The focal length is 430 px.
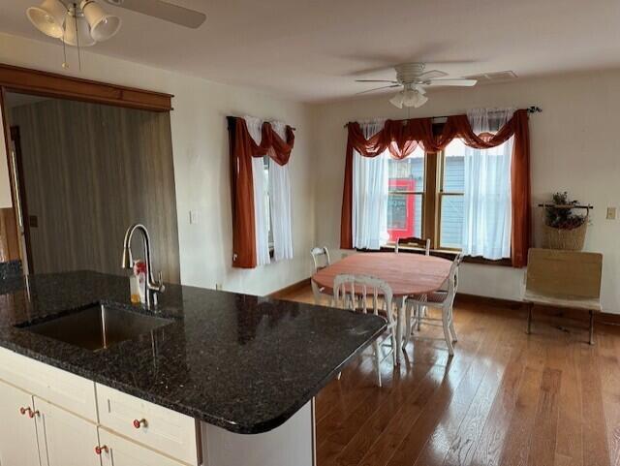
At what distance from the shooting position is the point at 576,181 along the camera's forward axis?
418 cm

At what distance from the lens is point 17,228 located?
9.12 ft

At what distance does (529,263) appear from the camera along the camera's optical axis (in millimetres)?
4207

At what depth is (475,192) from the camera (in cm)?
459

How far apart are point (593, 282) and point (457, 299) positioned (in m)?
1.43

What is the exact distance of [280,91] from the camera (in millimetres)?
4633

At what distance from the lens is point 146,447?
49.1 inches

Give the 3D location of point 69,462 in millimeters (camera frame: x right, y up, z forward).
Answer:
(-852, -813, 1511)

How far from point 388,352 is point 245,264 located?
5.69 ft

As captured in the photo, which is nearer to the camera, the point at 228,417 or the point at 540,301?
the point at 228,417

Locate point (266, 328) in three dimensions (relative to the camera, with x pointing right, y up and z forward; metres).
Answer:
(-0.16, -0.37, 1.63)

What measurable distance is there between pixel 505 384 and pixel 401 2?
8.46 feet

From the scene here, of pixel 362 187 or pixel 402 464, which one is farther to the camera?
pixel 362 187

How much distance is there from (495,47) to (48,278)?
10.9ft

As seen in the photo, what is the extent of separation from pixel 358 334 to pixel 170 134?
9.39 ft

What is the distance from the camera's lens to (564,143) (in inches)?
166

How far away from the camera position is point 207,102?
4.09 metres

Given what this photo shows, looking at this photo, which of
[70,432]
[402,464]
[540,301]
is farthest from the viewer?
[540,301]

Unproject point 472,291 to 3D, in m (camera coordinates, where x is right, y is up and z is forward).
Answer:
(1.85, -0.66, 4.88)

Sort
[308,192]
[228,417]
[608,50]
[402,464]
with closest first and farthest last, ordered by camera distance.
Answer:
1. [228,417]
2. [402,464]
3. [608,50]
4. [308,192]

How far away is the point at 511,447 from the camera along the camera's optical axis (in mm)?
2330

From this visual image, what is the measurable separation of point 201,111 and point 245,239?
131cm
